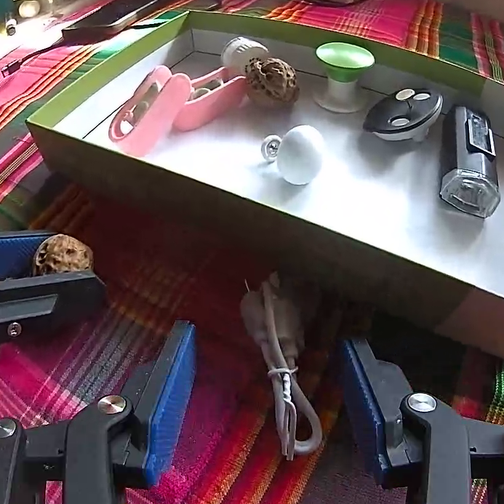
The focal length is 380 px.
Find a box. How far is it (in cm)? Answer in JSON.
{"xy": [416, 277], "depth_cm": 10.6}
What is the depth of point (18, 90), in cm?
25.5
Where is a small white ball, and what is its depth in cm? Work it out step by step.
Pixel: (300, 152)
Edges: (295, 184), (306, 125)
Size in the image = √((306 − 295)² + (184 − 125)²) = 60 px
Physical size ≈ 2.6 cm
Depth = focal length × physical size / size in the image = 380 × 2.6 / 60 = 16.5 cm
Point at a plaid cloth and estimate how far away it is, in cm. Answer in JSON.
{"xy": [245, 502], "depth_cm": 9.4}
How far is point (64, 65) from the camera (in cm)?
26.9
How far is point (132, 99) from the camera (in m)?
0.17
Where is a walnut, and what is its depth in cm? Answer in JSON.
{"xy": [61, 252], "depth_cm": 12.2}
